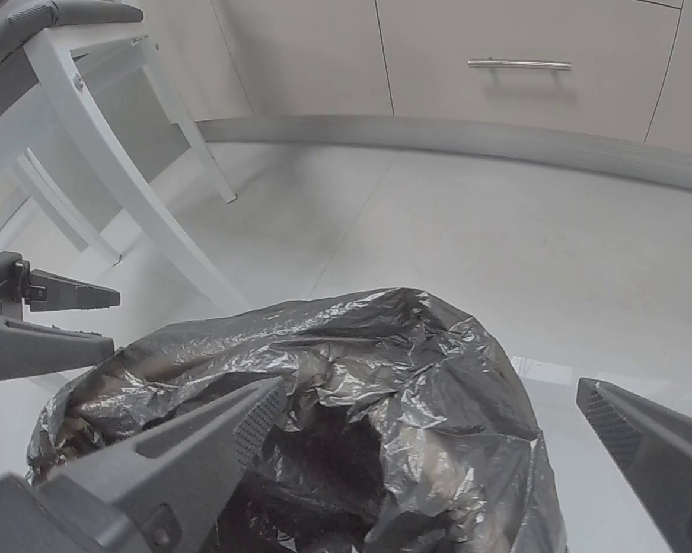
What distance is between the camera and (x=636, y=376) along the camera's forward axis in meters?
0.25

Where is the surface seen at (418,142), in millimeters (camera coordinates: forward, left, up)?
(618, -151, 293)

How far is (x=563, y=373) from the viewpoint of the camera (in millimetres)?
295

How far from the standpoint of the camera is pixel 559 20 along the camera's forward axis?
0.26 m

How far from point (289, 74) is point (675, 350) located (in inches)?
31.91

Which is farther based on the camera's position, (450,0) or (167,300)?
(167,300)

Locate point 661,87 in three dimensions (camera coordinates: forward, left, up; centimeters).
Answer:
(23.1, -43.5, 26.2)

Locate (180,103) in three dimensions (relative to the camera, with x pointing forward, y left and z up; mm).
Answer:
(510, 330, 308)

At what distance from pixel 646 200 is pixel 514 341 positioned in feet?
1.31

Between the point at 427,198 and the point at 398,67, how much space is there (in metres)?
0.24

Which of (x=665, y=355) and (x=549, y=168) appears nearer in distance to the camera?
(x=665, y=355)

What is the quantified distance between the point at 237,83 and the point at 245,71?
5.1cm

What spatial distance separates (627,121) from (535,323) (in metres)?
0.35

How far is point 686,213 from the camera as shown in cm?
32.4

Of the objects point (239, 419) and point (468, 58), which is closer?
point (239, 419)

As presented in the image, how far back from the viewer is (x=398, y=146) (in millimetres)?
654

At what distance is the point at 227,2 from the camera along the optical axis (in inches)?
18.67

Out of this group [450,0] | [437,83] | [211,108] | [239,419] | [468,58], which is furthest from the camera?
[211,108]

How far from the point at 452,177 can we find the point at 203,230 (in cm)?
53.9

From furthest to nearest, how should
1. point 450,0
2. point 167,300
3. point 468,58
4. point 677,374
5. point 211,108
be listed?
point 211,108 → point 167,300 → point 468,58 → point 450,0 → point 677,374

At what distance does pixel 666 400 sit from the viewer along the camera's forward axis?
0.22 m

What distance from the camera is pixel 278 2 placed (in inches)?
17.17

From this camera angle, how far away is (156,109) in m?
0.84
